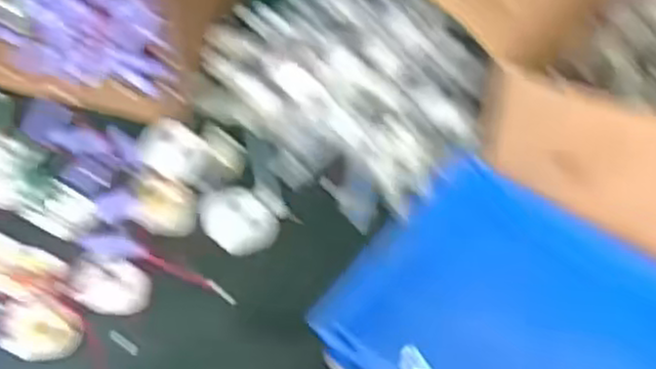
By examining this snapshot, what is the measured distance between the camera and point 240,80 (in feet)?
2.678

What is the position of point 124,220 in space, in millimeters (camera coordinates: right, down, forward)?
(-204, 36, 757)

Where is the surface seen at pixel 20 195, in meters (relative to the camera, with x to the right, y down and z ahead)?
(-0.315, 0.011, 0.772)

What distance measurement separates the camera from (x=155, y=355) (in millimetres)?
683

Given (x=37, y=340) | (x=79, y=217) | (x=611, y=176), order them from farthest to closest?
(x=79, y=217)
(x=37, y=340)
(x=611, y=176)

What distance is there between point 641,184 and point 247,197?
0.359 metres

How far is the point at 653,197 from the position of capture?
1.971ft

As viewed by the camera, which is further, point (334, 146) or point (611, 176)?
point (334, 146)

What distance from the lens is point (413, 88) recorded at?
2.620 ft

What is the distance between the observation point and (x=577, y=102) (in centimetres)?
59.9

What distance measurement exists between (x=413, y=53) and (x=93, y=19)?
0.352 meters

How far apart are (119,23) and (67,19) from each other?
74 millimetres

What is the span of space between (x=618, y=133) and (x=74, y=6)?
1.928 feet

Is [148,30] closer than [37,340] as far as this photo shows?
No

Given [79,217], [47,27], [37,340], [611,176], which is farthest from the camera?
[47,27]

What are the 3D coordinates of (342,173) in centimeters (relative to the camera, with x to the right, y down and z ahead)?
(1.4, -1.1, 75.1)

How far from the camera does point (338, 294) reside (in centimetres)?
60.8

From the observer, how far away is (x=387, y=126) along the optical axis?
755 millimetres

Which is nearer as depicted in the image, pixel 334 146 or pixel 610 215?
pixel 610 215

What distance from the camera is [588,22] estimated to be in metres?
0.804

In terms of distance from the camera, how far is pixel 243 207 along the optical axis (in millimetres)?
747

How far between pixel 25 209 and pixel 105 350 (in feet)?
0.601

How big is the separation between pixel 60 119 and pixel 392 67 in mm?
359
